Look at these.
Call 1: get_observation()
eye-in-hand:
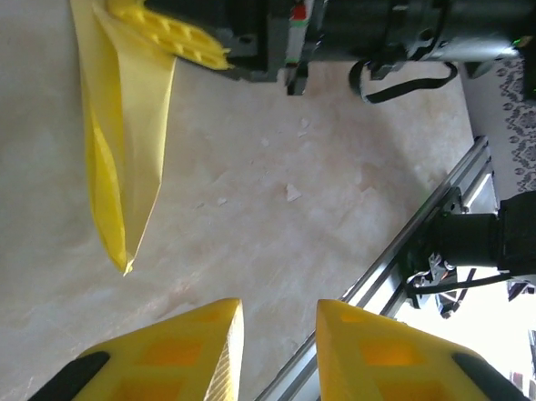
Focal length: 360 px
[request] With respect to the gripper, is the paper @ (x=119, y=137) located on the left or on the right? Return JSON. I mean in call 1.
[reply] {"answer": "left"}
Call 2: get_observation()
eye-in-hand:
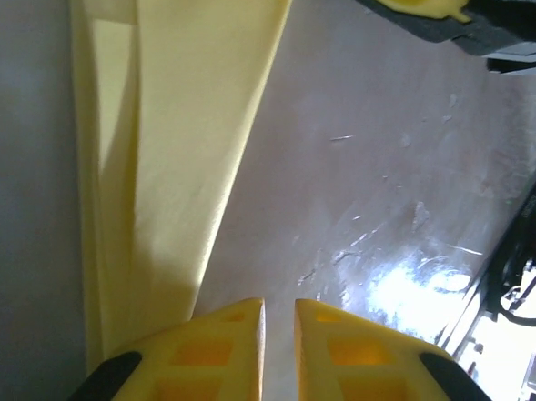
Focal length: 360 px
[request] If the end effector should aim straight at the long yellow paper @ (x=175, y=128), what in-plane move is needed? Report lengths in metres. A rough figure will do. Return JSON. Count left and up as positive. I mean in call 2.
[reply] {"left_m": 0.02, "up_m": 0.05}
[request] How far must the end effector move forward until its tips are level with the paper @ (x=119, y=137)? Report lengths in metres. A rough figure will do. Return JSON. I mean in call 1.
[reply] {"answer_m": 0.09}
